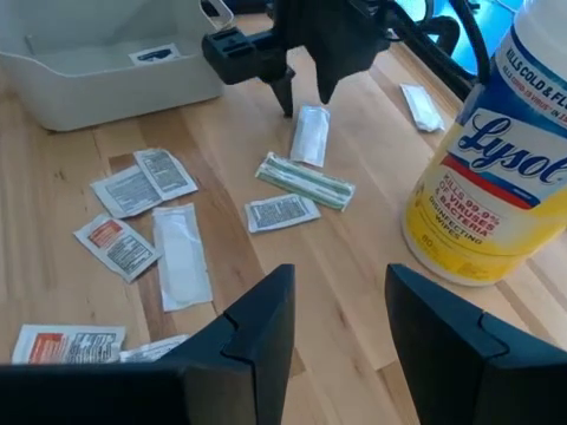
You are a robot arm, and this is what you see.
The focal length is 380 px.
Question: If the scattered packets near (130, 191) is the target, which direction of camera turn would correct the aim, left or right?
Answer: left

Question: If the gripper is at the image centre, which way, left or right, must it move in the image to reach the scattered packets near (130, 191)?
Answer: left

